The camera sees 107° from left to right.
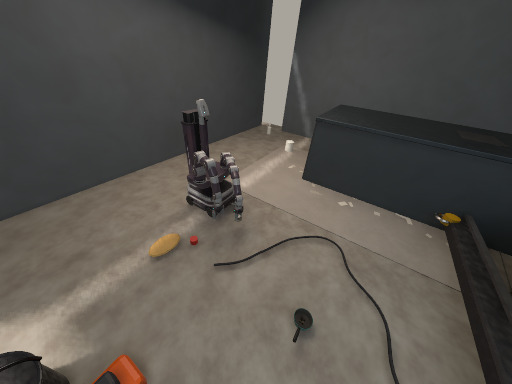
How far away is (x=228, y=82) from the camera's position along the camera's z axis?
136.96 inches

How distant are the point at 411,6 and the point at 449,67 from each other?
1049mm

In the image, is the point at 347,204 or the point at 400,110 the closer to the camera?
the point at 347,204

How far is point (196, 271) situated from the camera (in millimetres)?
1498

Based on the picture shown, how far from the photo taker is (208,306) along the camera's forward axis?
51.04 inches

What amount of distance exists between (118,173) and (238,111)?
257.4 centimetres

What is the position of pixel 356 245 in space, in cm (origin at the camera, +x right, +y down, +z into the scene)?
(98.5, 52.4, 184.6)

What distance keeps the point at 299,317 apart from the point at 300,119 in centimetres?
404.3

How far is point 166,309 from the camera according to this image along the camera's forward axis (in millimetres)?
1262

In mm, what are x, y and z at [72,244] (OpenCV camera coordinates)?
(-1570, 449, 1612)

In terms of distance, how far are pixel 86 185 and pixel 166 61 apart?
1.83m

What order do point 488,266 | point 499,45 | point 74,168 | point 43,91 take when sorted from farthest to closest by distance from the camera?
point 499,45 > point 74,168 > point 43,91 > point 488,266

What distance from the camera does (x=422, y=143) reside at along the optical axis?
185.7 cm

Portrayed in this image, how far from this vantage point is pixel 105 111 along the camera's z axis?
2.11 m

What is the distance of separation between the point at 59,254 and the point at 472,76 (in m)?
5.33

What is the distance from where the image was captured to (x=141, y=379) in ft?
3.04

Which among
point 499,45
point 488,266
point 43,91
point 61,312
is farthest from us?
point 499,45

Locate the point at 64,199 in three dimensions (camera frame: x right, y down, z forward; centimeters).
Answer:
(-209.7, 8.2, 206.3)

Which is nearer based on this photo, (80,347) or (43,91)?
(80,347)

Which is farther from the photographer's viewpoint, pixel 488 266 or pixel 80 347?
pixel 488 266

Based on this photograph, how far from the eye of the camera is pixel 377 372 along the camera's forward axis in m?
1.08

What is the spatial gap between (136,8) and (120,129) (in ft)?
4.21

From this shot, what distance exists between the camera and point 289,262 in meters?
1.63
